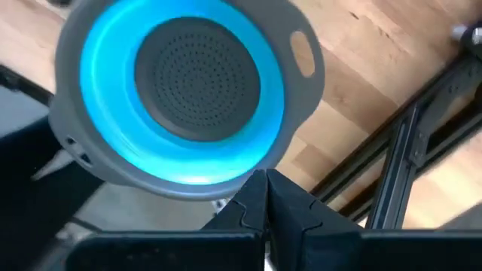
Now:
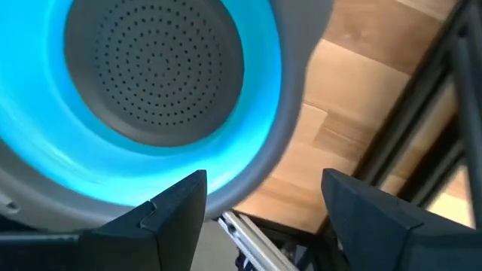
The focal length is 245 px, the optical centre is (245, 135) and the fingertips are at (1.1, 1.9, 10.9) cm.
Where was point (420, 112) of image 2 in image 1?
[368, 161]
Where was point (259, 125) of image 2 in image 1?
[261, 145]
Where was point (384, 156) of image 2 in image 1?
[337, 182]
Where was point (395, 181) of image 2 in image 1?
[341, 201]
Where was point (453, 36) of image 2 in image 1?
[399, 121]
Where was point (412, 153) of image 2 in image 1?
[356, 185]
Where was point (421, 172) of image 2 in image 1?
[359, 199]
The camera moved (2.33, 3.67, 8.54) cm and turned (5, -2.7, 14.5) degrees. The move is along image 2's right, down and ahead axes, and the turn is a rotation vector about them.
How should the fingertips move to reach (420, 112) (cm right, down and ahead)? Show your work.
Same point in image 1: (368, 161)
Lens distortion: small
Without the rotation = (368, 161) rotated by (-5, 2.7, -14.5) degrees = (389, 149)
Shift in y = 149 − 112 = 37 px
Pixels from centre = 149 − 135 = 14 px
Depth = (focal length × move down − pixels from centre × move ahead) / shift = (245 × 3.67 − 14 × 8.54) / 37 = (899.15 − 119.56) / 37 = 779.59 / 37 = 21.1 cm
Right of the camera ≈ 15.3 cm
Down from the camera ≈ -2.0 cm
From the fingertips = (right, down, depth) − fingertips = (15.3, -2.0, 21.1) − (1.1, 1.9, 10.9) = (14.2, -3.9, 10.2) cm
If I closed now, would that point be between the fingertips? no
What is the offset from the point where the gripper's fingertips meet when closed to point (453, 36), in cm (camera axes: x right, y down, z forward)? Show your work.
Same point in image 1: (399, 121)
Lens distortion: small
Without the rotation = (399, 121) rotated by (-5, 2.7, -14.5) degrees = (408, 102)
Shift in y = 102 − 36 = 66 px
Pixels from centre = 102 − 135 = -33 px
Depth = (focal length × move down − pixels from centre × move ahead) / shift = (245 × 3.67 − (-33) × 8.54) / 66 = (899.15 − (-281.82)) / 66 = 1180.97 / 66 = 17.9 cm
Right of the camera ≈ 15.4 cm
Down from the camera ≈ -7.3 cm
From the fingertips = (right, down, depth) − fingertips = (15.4, -7.3, 17.9) − (1.1, 1.9, 10.9) = (14.3, -9.2, 7.0) cm
If I closed now, would that point be between the fingertips? no
